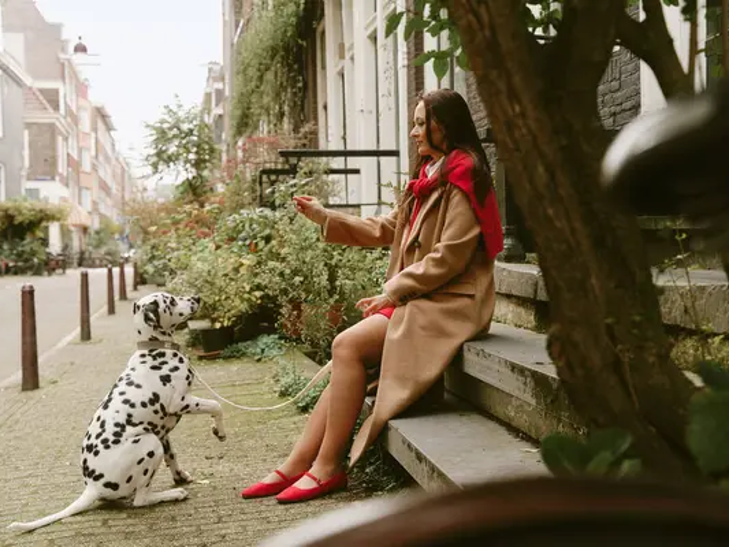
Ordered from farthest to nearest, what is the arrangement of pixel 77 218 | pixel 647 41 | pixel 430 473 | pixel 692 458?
pixel 77 218 > pixel 430 473 > pixel 647 41 > pixel 692 458

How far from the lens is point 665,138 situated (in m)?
0.71

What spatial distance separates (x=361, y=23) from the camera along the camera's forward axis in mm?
10704

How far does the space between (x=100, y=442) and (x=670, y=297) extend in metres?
2.37

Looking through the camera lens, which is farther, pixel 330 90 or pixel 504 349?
pixel 330 90

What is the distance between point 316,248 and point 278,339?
1.14 meters

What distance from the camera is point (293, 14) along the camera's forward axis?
13613 millimetres

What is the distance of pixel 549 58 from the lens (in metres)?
1.22

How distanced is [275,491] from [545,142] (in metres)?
2.80

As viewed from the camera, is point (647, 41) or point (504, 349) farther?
point (504, 349)

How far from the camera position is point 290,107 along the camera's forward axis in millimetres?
15087

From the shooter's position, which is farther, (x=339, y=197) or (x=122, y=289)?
(x=122, y=289)

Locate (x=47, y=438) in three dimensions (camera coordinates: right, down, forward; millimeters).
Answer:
(-2010, 1044, 5023)

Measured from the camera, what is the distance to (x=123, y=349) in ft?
29.9

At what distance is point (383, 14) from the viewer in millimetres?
9631

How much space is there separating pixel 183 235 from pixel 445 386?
29.7 ft

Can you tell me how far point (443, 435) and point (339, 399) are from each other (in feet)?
1.78

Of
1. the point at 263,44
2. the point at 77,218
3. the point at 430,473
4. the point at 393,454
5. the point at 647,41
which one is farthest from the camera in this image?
the point at 77,218

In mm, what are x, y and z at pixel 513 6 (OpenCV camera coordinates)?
(206, -369, 1106)

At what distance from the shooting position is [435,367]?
3.44 m

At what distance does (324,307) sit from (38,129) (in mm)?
46579

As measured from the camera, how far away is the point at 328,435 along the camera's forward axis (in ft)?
11.4

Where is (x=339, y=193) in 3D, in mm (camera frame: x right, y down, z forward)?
(-322, -1045, 10426)
